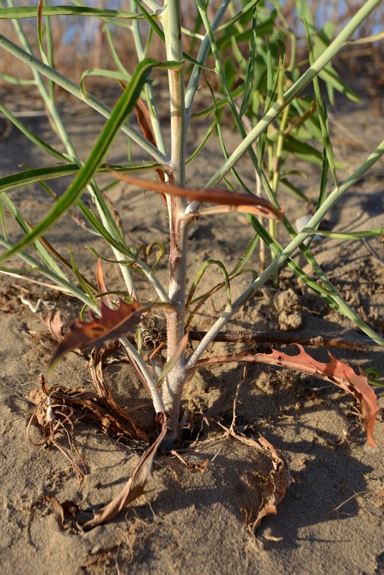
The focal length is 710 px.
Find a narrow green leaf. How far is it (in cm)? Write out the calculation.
Location: (250, 66)
Edge pixels: (241, 116), (255, 7)
Size in pixels = √((255 − 241)² + (116 − 7)²) = 110 px
Actual size ≈ 4.3 cm
Depth = focal length × actual size ÷ size in pixels = 710 × 4.3 ÷ 110 = 27.8 cm
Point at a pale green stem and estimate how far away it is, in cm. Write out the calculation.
Location: (145, 374)
Edge pixels: (125, 337), (163, 410)
Size in pixels = √((163 − 125)² + (410 − 337)²) = 82 px
Actual size ≈ 3.4 cm
Depth = focal length × actual size ÷ size in pixels = 710 × 3.4 ÷ 82 = 29.4 cm
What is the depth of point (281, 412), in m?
0.319
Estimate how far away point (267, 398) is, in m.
0.325
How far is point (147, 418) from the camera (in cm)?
31.6
